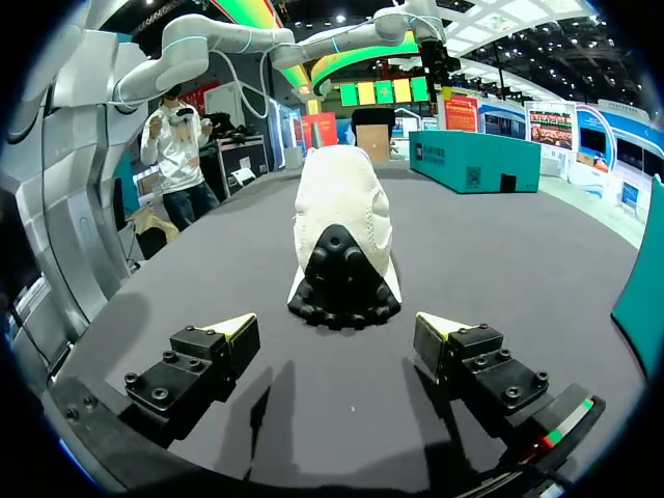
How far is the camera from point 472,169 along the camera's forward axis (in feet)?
1.303

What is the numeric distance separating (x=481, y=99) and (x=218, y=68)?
26.098ft

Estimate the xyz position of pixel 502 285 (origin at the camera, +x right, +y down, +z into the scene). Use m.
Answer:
(0.157, 0.045, 0.162)

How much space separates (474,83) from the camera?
500.6 centimetres

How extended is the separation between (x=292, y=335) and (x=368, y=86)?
7157 millimetres

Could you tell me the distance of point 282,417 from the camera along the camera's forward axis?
92mm

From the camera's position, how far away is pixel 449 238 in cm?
25.9

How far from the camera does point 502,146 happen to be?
1.201 ft

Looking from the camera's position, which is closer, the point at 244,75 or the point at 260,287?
the point at 260,287

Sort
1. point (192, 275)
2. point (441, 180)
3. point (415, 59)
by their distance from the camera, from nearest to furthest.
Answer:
point (192, 275)
point (441, 180)
point (415, 59)

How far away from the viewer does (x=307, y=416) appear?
0.304 feet

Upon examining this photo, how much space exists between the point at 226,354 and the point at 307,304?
85 millimetres

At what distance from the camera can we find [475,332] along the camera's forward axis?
0.207ft

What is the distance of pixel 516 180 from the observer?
401 millimetres

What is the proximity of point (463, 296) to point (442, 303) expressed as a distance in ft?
0.076

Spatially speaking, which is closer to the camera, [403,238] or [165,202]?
[403,238]

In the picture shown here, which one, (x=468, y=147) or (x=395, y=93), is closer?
(x=468, y=147)

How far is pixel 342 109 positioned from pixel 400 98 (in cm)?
185.3

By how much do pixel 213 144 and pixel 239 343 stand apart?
7.284 feet

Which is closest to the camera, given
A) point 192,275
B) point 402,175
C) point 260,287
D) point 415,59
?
point 260,287

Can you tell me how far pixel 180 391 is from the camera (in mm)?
39

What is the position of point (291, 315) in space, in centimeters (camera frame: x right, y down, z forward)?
(-3.8, 6.4, 17.1)

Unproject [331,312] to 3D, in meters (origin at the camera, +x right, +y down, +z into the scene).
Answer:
(-0.004, 0.052, 0.149)
